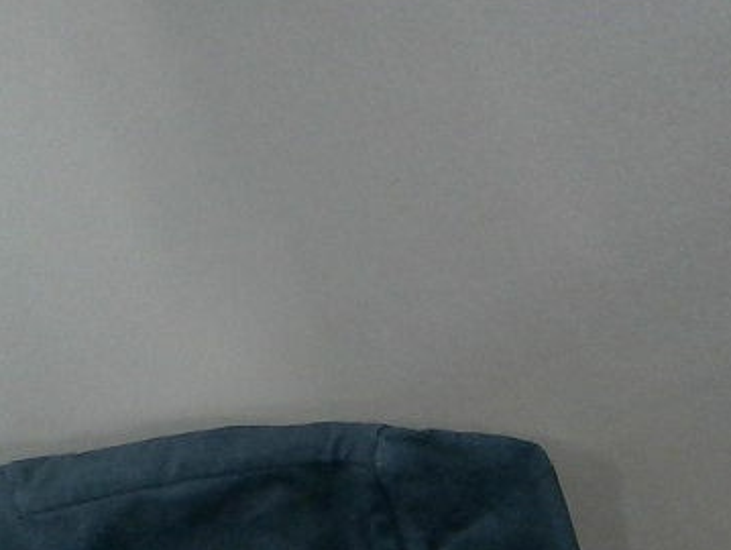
What depth would a depth sensor at the camera report for the surface at (214, 200) (cm)?
In this image, the depth of the surface at (214, 200) is roughly 28.3 centimeters.
If I'm looking through this camera, how far away is the surface at (442, 410) (cm)?
The estimated depth of the surface at (442, 410) from the camera is 26.0 centimeters.
Find the distance between the surface at (371, 377) and the surface at (72, 229). Use cm.
The distance of the surface at (371, 377) from the surface at (72, 229) is about 11.0 centimeters.
How long would a straight line from the surface at (214, 200) to the surface at (231, 17) be (cm)?
The straight-line distance between the surface at (214, 200) and the surface at (231, 17) is 5.3 centimeters.
What's the depth of the surface at (304, 51) in this frame (cm)?
The estimated depth of the surface at (304, 51) from the camera is 26.8 centimeters.
Where along the depth axis is the surface at (371, 377), counting from the camera (cm)?
From the lens, the surface at (371, 377) is about 26.8 centimeters away.
